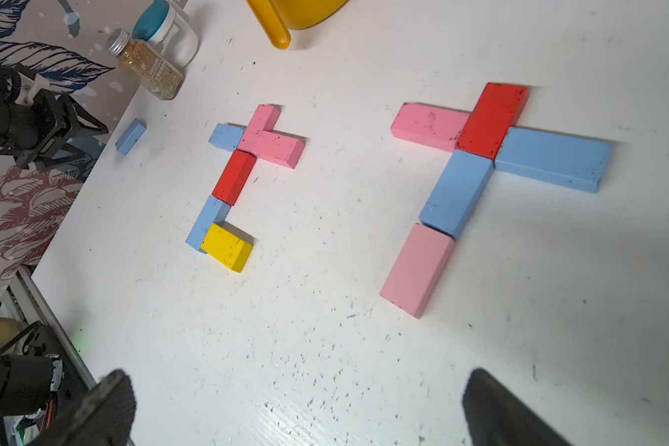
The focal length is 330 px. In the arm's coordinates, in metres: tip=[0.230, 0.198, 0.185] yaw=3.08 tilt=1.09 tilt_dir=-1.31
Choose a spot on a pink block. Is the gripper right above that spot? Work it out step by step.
Pink block: at (411, 281)
Where the gripper would land: (436, 400)
Gap right in the picture ≈ 0.000 m
Gap up in the picture ≈ 0.071 m
Picture right, in the arm's axes = (cos(yaw), sin(yaw)) = (cos(3.08), sin(3.08)) = (-0.998, 0.062)
Picture up, in the arm's axes = (-sin(yaw), cos(yaw)) = (-0.062, -0.998)
Move = gap right · picture right + gap up · picture up = 0.000 · (-0.998, 0.062) + 0.071 · (-0.062, -0.998) = (-0.004, -0.071) m
New position = tip + move = (0.230, 0.198) + (-0.004, -0.071) = (0.226, 0.127) m
Length of the move = √((-0.004)² + (-0.071)²) = 0.071 m
Lined up (within 0.02 m)? 0.071 ≥ 0.02, so no
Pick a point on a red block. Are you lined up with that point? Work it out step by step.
Red block: at (503, 99)
Where the gripper would land: (436, 400)
Gap right in the picture ≈ 0.093 m
Gap up in the picture ≈ 0.189 m
Picture right, in the arm's axes = (cos(yaw), sin(yaw)) = (cos(3.08), sin(3.08)) = (-0.998, 0.062)
Picture up, in the arm's axes = (-sin(yaw), cos(yaw)) = (-0.062, -0.998)
Move = gap right · picture right + gap up · picture up = 0.093 · (-0.998, 0.062) + 0.189 · (-0.062, -0.998) = (-0.105, -0.183) m
New position = tip + move = (0.230, 0.198) + (-0.105, -0.183) = (0.125, 0.015) m
Length of the move = √((-0.105)² + (-0.183)²) = 0.211 m
Lined up (within 0.02 m)? 0.211 ≥ 0.02, so no
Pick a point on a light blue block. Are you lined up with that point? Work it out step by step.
Light blue block: at (212, 215)
Where the gripper would land: (436, 400)
Gap right in the picture ≈ -0.211 m
Gap up in the picture ≈ 0.176 m
Picture right, in the arm's axes = (cos(yaw), sin(yaw)) = (cos(3.08), sin(3.08)) = (-0.998, 0.062)
Picture up, in the arm's axes = (-sin(yaw), cos(yaw)) = (-0.062, -0.998)
Move = gap right · picture right + gap up · picture up = -0.211 · (-0.998, 0.062) + 0.176 · (-0.062, -0.998) = (0.200, -0.189) m
New position = tip + move = (0.230, 0.198) + (0.200, -0.189) = (0.430, 0.009) m
Length of the move = √(0.200² + (-0.189)²) = 0.275 m
Lined up (within 0.02 m)? 0.275 ≥ 0.02, so no
